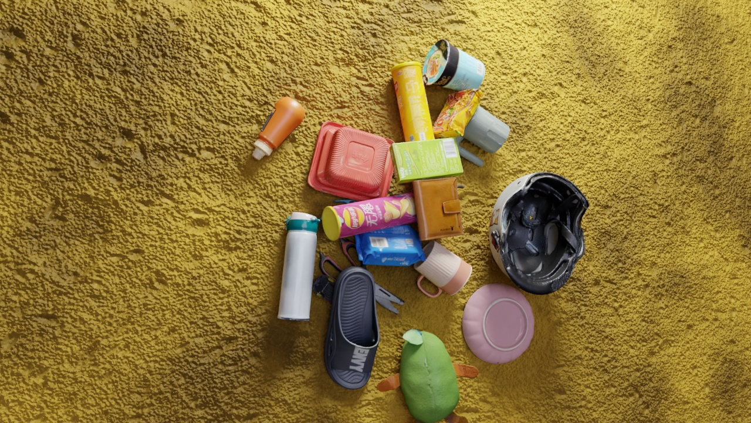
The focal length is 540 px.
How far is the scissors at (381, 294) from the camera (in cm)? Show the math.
Opposite edges: (341, 245), (398, 313)
Physical span parallel to the image plane ≈ 19.8 cm
Span in the image = √((398 - 341)² + (313 - 245)²) = 89 px
Distance = focal length × physical span / span in the image = 540 × 19.8 / 89 = 120.1 cm
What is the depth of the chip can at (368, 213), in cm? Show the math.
Opposite edges: (322, 225), (415, 209)
Physical span parallel to the image plane ≈ 20.1 cm
Span in the image = √((415 - 322)² + (225 - 209)²) = 94 px
Distance = focal length × physical span / span in the image = 540 × 20.1 / 94 = 115.5 cm
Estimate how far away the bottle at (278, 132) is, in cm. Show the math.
Opposite edges: (301, 105), (252, 156)
Physical span parallel to the image plane ≈ 15.2 cm
Span in the image = √((301 - 252)² + (156 - 105)²) = 71 px
Distance = focal length × physical span / span in the image = 540 × 15.2 / 71 = 115.6 cm
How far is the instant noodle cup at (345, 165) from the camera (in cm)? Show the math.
Opposite edges: (313, 153), (393, 174)
Physical span parallel to the image plane ≈ 18.1 cm
Span in the image = √((393 - 313)² + (174 - 153)²) = 83 px
Distance = focal length × physical span / span in the image = 540 × 18.1 / 83 = 117.8 cm
